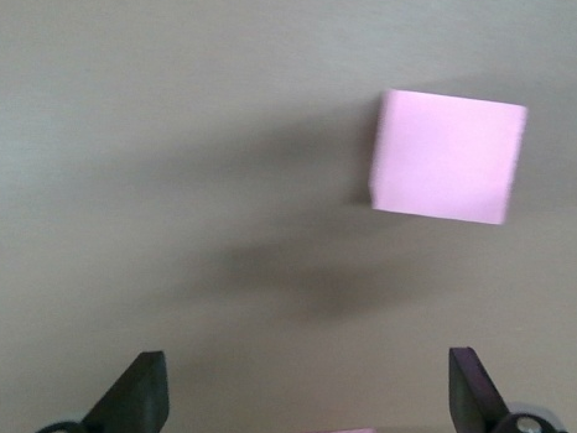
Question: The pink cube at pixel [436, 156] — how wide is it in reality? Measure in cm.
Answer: about 6.9 cm

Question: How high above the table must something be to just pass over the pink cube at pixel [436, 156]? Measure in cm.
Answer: about 5.4 cm

